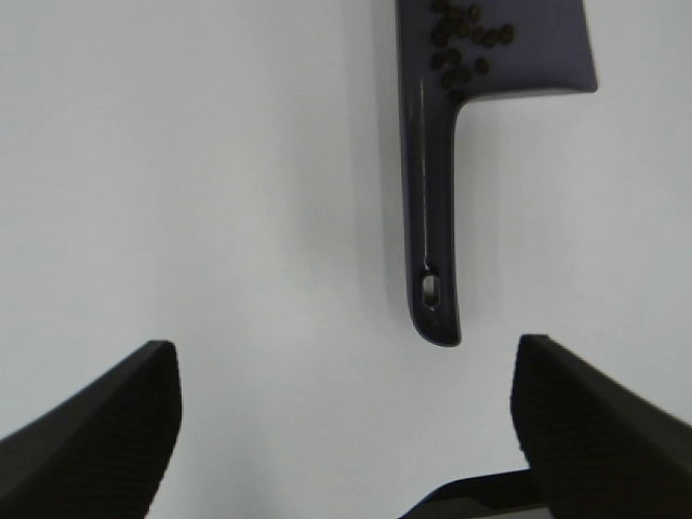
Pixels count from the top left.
Question: From where this photo was taken, how far away is the spot at (623, 488), in meters?
Answer: Around 0.080 m

Question: From where this photo was taken, how far away is the spot at (237, 406), in meters?
Answer: Around 0.343 m

Question: From where this photo was taken, how far away is the spot at (181, 349), in meters?
Answer: Around 0.338 m

Question: From where this photo was taken, how far away is the spot at (402, 449), in meters?
Answer: Around 0.346 m

